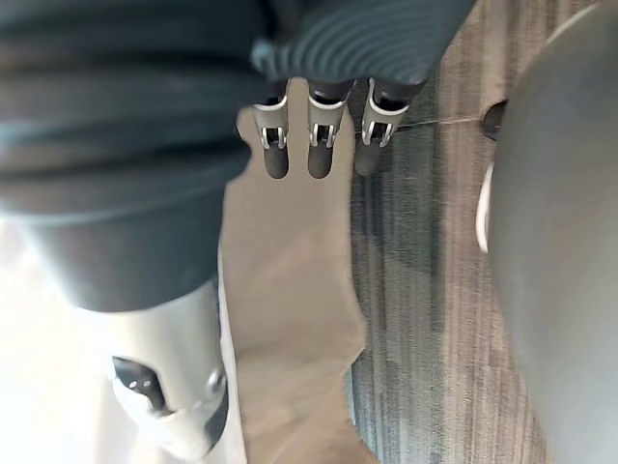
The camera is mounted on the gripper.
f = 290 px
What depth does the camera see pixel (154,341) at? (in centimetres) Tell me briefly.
6.2 cm or so.

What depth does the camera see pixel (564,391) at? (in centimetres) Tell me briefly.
14.7 cm or so.

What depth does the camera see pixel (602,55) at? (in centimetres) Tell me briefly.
13.0 cm or so.

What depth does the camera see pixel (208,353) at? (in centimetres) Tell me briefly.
7.3 cm or so.

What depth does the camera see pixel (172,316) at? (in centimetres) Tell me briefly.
6.2 cm or so.

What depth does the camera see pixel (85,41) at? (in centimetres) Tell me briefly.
3.8 cm or so.

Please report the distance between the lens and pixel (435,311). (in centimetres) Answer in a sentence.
It's about 62.5 cm away.

